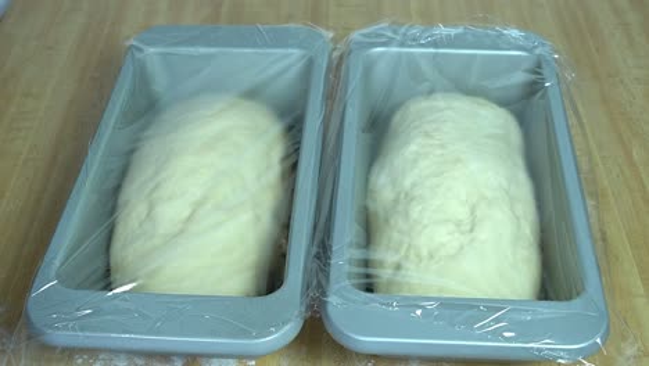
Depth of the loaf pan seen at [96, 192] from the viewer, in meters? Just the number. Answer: 0.536
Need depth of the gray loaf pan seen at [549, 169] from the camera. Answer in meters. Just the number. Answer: 0.549
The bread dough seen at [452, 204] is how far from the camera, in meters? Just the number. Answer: 0.524
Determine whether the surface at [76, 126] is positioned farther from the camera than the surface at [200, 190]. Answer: yes
